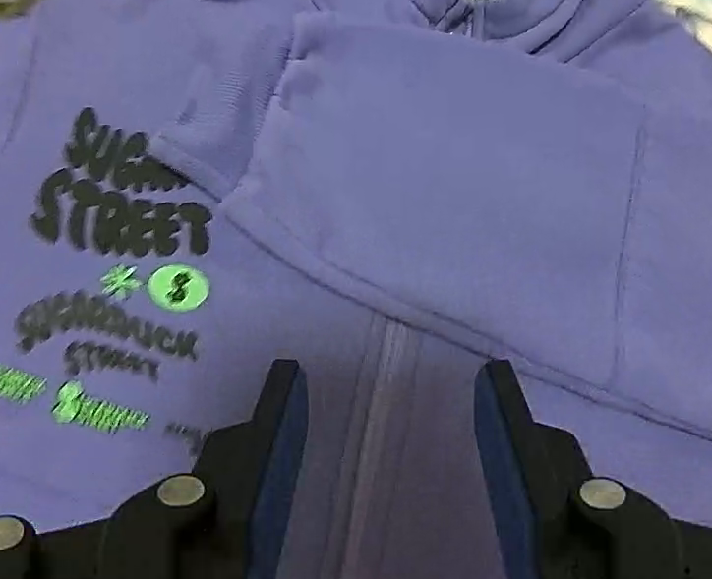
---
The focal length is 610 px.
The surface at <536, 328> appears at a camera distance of 26.2 centimetres.
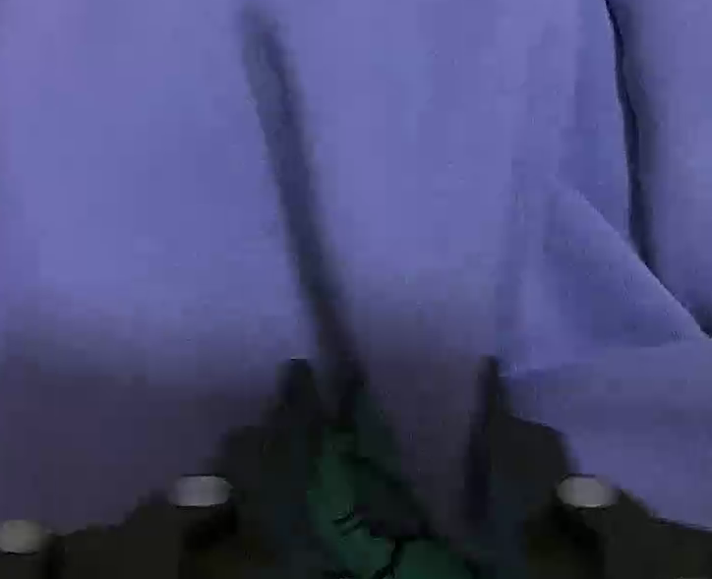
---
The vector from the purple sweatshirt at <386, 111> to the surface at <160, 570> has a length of 11.0 centimetres.
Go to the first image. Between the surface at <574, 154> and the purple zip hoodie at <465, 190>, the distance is 6.2 centimetres.
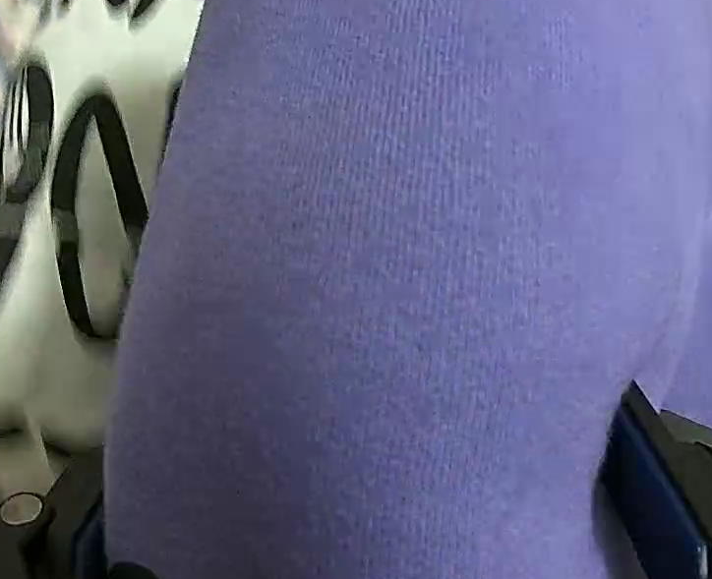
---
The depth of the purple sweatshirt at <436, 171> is 8.2 centimetres.
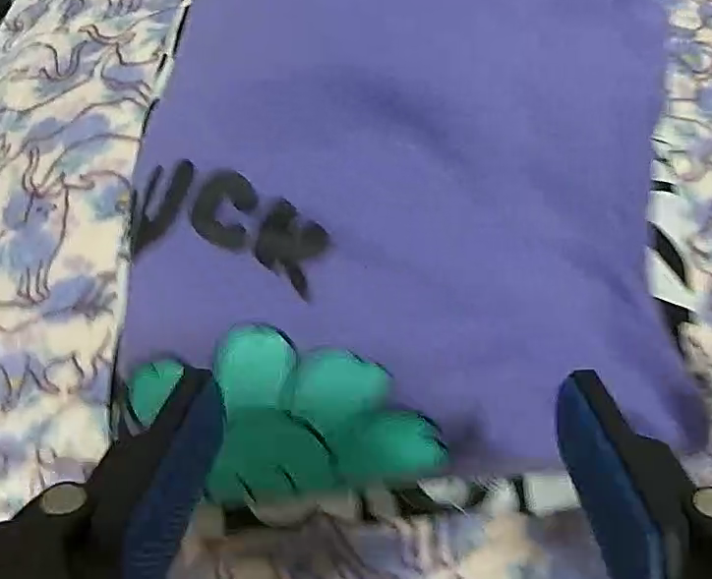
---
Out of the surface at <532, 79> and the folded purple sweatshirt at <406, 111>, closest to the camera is the folded purple sweatshirt at <406, 111>.
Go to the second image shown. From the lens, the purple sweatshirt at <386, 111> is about 13.9 centimetres away.
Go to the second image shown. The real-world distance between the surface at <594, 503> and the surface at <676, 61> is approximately 13.3 centimetres.
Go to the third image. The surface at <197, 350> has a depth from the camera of 8.3 centimetres.
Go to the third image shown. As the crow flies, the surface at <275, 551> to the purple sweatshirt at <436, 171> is 5.6 centimetres.
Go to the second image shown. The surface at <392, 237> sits 13.0 centimetres from the camera.
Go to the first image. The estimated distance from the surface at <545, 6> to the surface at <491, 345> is 19.4 centimetres.
